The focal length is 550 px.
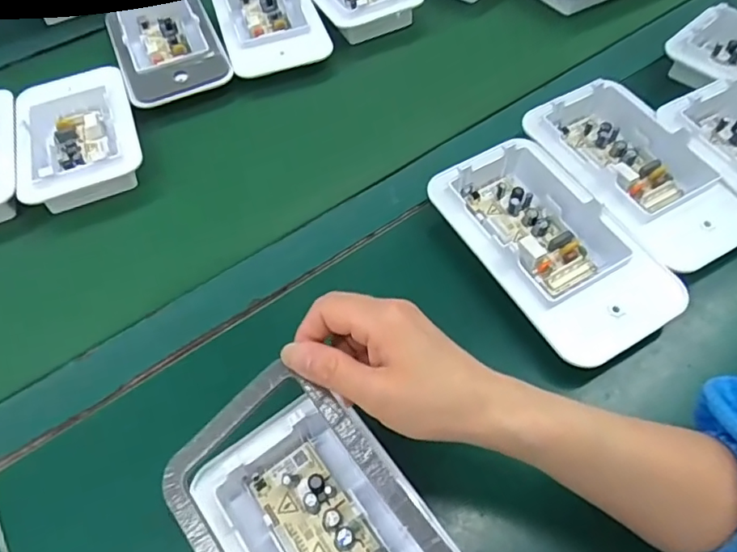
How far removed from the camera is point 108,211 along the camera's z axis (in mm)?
476

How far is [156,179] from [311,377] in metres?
0.30

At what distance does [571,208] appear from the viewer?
1.364 ft

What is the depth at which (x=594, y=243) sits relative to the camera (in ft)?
1.35

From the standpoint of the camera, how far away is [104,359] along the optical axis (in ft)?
1.24

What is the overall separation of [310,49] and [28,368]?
1.285ft

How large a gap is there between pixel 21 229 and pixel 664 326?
506 mm

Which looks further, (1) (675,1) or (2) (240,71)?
(1) (675,1)

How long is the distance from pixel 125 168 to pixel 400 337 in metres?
0.31

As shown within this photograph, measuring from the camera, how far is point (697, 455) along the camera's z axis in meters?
0.27

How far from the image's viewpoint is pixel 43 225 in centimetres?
46.3

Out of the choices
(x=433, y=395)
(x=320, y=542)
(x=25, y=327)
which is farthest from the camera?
(x=25, y=327)

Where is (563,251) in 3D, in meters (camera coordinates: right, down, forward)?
(0.139, -0.018, 0.399)

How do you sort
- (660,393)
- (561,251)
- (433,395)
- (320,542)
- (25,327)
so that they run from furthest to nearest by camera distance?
(25,327)
(561,251)
(660,393)
(320,542)
(433,395)

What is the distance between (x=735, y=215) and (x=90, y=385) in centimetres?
47.2

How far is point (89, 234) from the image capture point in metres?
0.47

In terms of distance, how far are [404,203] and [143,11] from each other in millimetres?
416

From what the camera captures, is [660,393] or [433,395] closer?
[433,395]

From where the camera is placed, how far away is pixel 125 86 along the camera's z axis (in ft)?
1.71

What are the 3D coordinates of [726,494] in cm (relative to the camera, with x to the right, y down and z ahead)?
(15.8, 9.6, 25.7)

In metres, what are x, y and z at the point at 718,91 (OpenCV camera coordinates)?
(0.286, -0.152, 0.452)

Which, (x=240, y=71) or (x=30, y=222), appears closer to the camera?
(x=30, y=222)

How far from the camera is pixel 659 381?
365 millimetres
